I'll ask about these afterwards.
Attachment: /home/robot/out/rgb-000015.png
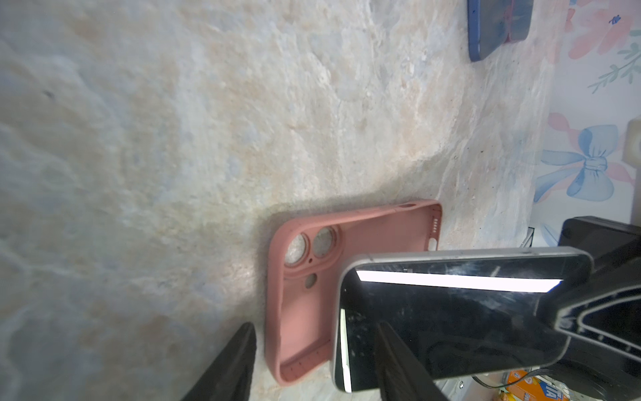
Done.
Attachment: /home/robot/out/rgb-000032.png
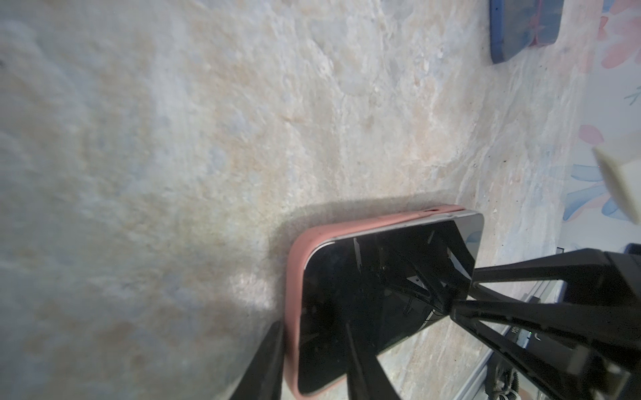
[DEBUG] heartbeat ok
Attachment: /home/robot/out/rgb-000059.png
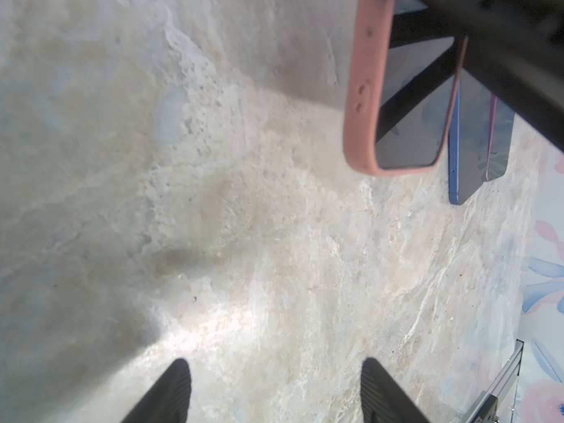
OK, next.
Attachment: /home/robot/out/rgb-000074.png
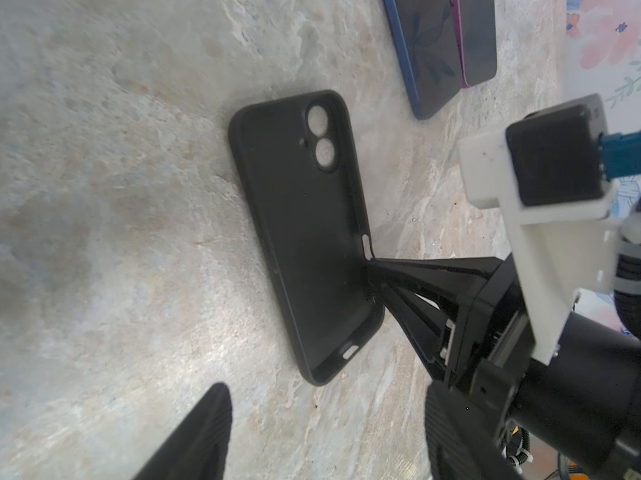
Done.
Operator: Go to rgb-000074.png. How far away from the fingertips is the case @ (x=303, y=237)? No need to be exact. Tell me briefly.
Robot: 0.10 meters in a straight line.
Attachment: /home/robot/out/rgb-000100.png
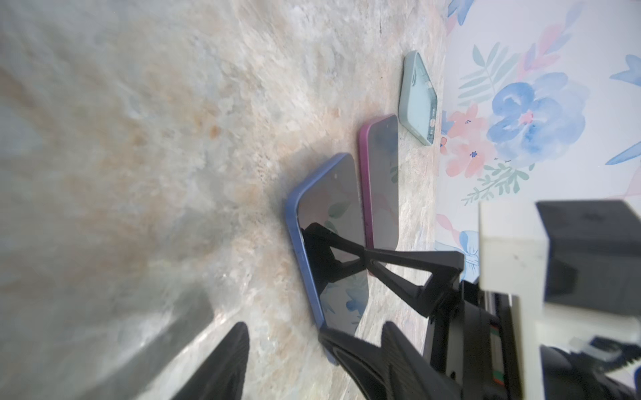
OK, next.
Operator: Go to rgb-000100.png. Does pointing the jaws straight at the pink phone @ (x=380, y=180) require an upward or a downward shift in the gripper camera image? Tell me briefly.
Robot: Move the hand up.
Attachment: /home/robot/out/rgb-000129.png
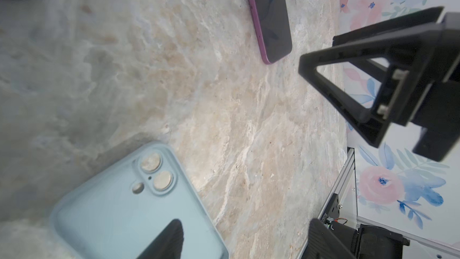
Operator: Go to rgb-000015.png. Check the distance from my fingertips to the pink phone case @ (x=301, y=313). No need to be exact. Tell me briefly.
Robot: approx 0.02 meters
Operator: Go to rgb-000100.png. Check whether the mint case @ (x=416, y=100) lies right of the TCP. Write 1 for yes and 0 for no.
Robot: 1
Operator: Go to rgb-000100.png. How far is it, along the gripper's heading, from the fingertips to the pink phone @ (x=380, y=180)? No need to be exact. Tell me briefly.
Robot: Something like 0.13 meters.
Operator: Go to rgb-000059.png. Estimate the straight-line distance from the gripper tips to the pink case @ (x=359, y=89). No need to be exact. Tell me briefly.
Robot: Around 0.09 meters, I'd say.
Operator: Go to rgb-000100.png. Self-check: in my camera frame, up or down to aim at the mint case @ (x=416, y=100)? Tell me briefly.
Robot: Up, in the image.
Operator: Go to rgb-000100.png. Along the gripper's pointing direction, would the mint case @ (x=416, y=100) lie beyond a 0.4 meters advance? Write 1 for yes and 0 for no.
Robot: 0
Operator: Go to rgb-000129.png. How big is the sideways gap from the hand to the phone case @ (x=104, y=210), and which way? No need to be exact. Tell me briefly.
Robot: It comes to 0.09 meters left.
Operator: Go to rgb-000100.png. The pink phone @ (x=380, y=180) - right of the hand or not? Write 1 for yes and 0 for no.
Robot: 1
